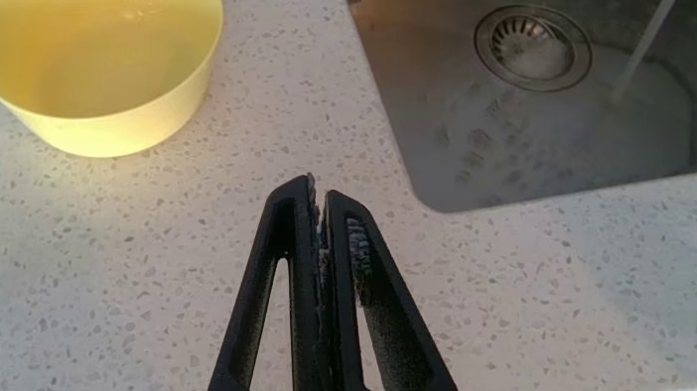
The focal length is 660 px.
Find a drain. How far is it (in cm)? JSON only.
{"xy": [531, 44], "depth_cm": 66.3}
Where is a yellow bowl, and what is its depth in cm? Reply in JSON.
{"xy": [94, 29], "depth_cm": 35.3}
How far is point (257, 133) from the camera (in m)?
0.330
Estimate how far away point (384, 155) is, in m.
0.324
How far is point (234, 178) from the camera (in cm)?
31.6
